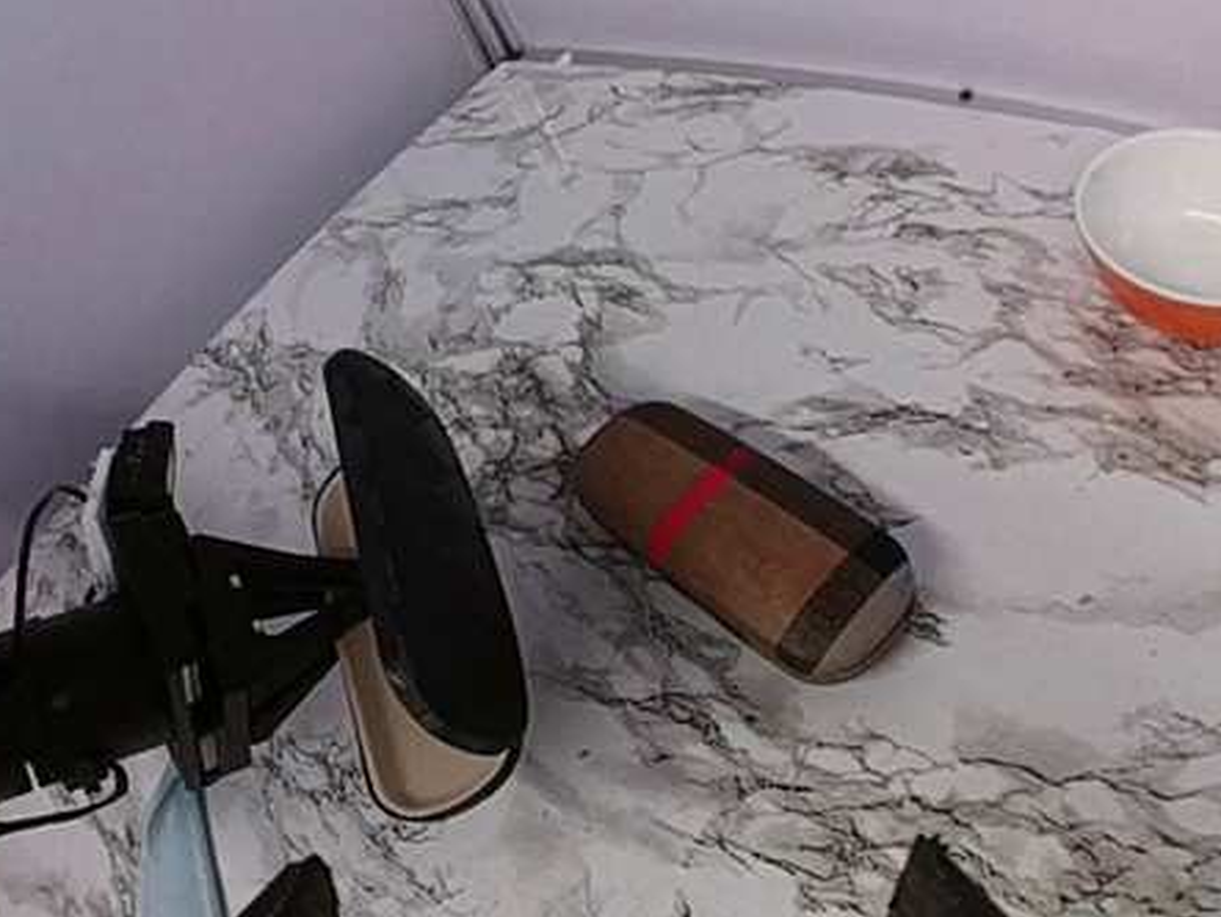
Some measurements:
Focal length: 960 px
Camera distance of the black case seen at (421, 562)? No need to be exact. 279 mm
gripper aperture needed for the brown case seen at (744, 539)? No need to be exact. 61 mm
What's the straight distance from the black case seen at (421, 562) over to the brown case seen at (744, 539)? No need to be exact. 125 mm
